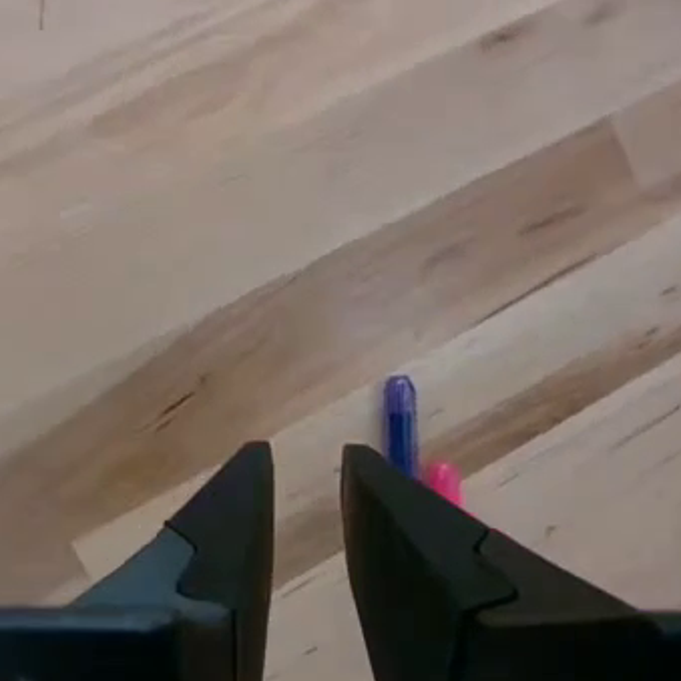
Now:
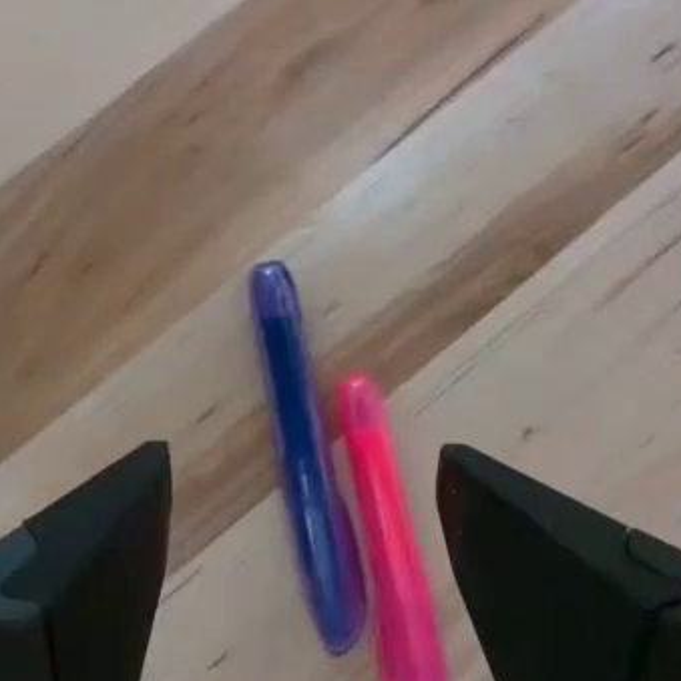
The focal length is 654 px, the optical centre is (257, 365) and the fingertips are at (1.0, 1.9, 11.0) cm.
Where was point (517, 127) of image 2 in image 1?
[568, 321]
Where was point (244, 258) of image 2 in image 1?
[384, 370]
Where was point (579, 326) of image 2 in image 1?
[595, 460]
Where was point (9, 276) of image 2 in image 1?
[232, 354]
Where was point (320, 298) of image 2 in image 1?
[429, 405]
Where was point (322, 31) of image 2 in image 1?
[458, 238]
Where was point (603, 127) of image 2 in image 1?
[625, 331]
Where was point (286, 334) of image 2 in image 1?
[404, 424]
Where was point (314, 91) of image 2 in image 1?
[443, 275]
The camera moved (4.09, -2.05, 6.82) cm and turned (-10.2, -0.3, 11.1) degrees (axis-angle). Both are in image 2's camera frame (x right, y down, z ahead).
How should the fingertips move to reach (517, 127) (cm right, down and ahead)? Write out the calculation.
Match in image 1: (568, 321)
Lens distortion: small
Corrected for the turn = (568, 321) rotated by (10.2, 0.3, -11.1) degrees = (557, 139)
Disparity in x = 557 − 517 = 40 px
Pixels from centre = 557 − 257 = 300 px
Depth = (focal length × move right − pixels from centre × move ahead) ÷ disparity = (654 × 4.09 − 300 × 6.82) ÷ 40 = (2674.86 − 2046) ÷ 40 = 628.86 ÷ 40 = 15.7 cm
Right of the camera = (x − centre x) × depth ÷ focal length = (517 − 257) × 15.7 ÷ 654 = 6.2 cm
Down from the camera = (y − centre y) × depth ÷ focal length = (127 − 365) × 15.7 ÷ 654 = -5.7 cm
Offset = (right, down, depth) − fingertips = (6.2, -5.7, 15.7) − (1.0, 1.9, 11.0) = (5.2, -7.6, 4.7) cm
Between the fingers? no
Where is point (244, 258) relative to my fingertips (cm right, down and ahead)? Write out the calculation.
Match in image 1: (384, 370)
Lens distortion: small
Corrected for the turn = (384, 370) rotated by (10.2, 0.3, -11.1) degrees = (377, 228)
Disparity in x = 377 − 244 = 133 px
Pixels from centre = 377 − 257 = 120 px
Depth = (focal length × move right − pixels from centre × move ahead) ÷ disparity = (654 × 4.09 − 120 × 6.82) ÷ 133 = (2674.86 − 818.4) ÷ 133 = 1856.46 ÷ 133 = 14.0 cm
Right of the camera = (x − centre x) × depth ÷ focal length = (244 − 257) × 14.0 ÷ 654 = -0.3 cm
Down from the camera = (y − centre y) × depth ÷ focal length = (258 − 365) × 14.0 ÷ 654 = -2.3 cm
Offset = (right, down, depth) − fingertips = (-0.3, -2.3, 14.0) − (1.0, 1.9, 11.0) = (-1.3, -4.2, 3.0) cm
Between the fingers? no
